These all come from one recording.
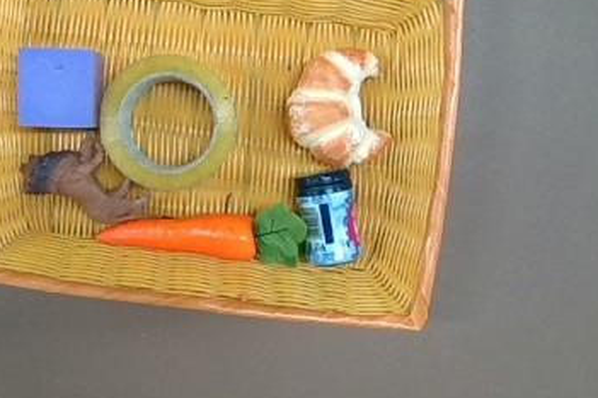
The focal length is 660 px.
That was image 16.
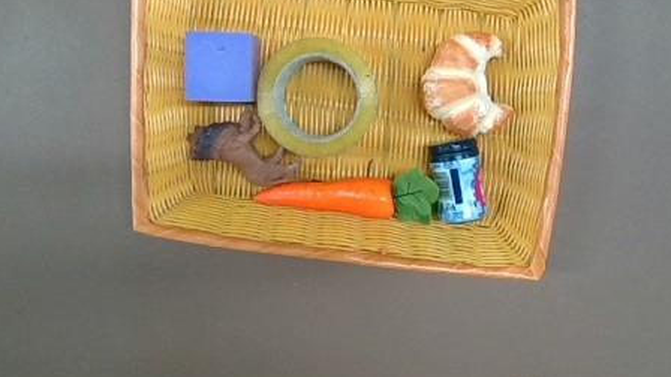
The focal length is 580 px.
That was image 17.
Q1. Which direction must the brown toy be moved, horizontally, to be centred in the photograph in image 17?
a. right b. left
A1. a

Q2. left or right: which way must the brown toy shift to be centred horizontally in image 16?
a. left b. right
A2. b

